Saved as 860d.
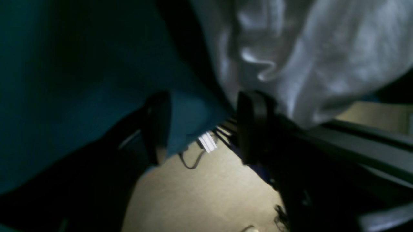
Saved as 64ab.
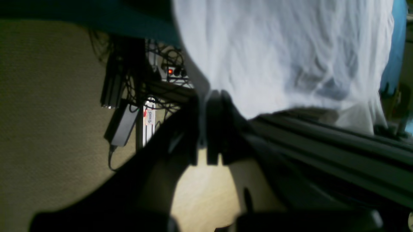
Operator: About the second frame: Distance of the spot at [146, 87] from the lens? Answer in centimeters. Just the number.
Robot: 73.5
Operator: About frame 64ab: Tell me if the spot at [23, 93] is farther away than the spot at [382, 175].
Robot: yes
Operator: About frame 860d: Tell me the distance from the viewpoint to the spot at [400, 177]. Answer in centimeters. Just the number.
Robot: 12.6
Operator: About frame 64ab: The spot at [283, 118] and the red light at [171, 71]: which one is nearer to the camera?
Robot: spot at [283, 118]
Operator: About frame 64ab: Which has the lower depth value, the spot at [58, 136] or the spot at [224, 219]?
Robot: spot at [58, 136]
